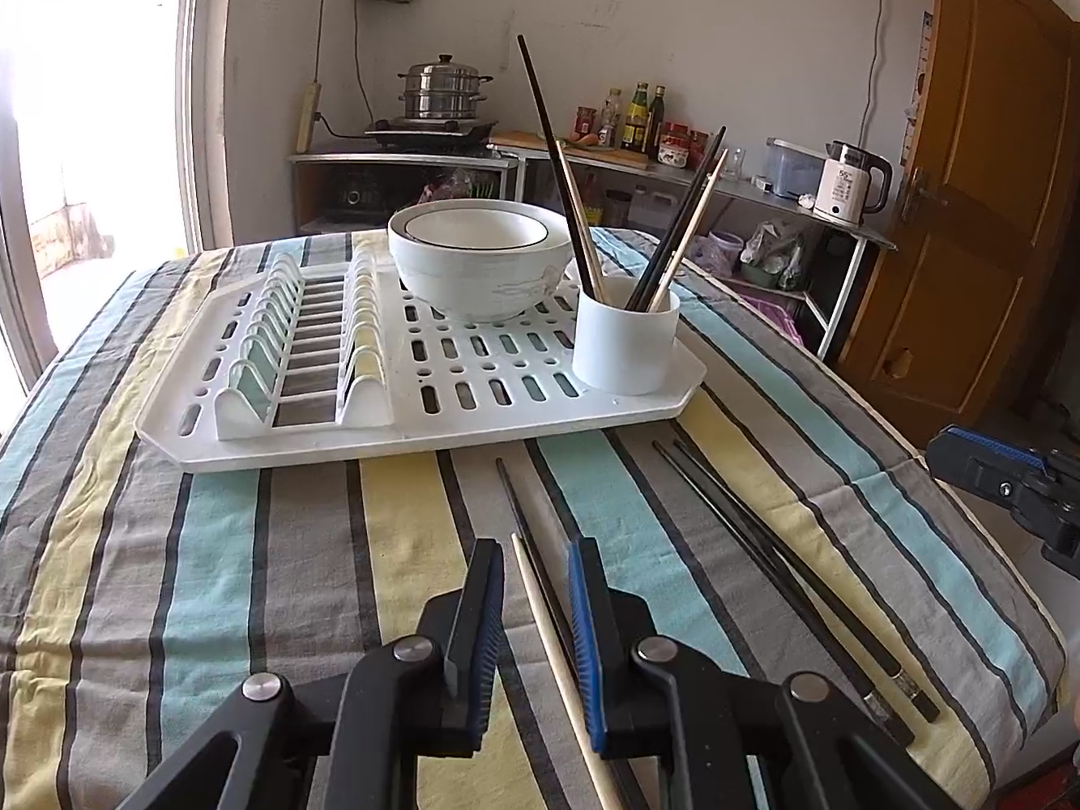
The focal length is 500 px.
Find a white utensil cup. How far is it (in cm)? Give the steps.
Location: (620, 349)
Opposite edges: (575, 331), (674, 340)
Apparent span = √((674 - 575)² + (340 - 331)²) = 99 px
Real span ≈ 6.6 cm
Depth = focal length × real span / apparent span = 500 × 6.6 / 99 = 33.3 cm
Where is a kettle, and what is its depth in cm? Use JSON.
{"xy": [845, 176], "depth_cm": 105.4}
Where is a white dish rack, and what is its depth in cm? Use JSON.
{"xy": [296, 364], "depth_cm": 32.8}
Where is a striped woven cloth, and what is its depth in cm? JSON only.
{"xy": [174, 601], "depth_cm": 17.6}
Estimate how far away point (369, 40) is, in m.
1.35
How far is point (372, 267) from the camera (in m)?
0.43
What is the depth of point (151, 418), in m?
0.25
